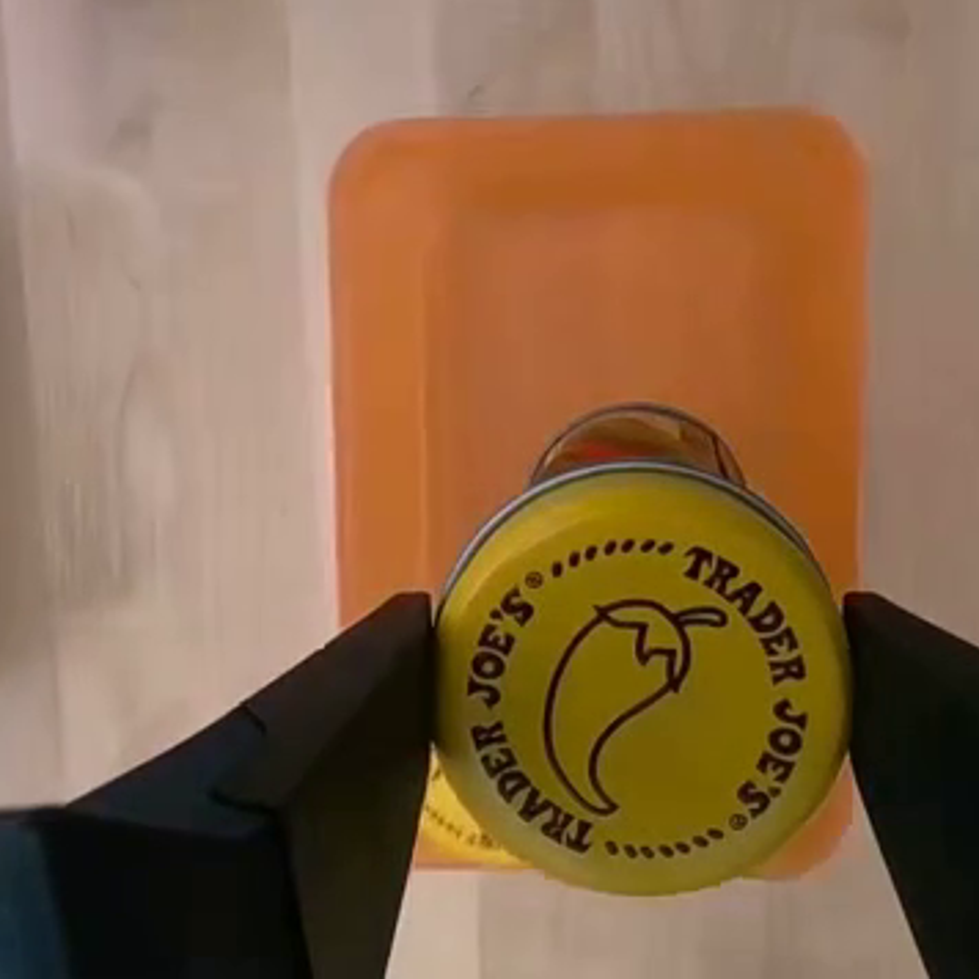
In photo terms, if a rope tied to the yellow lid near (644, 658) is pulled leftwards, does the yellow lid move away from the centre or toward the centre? toward the centre
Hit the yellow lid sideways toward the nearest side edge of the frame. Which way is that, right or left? right
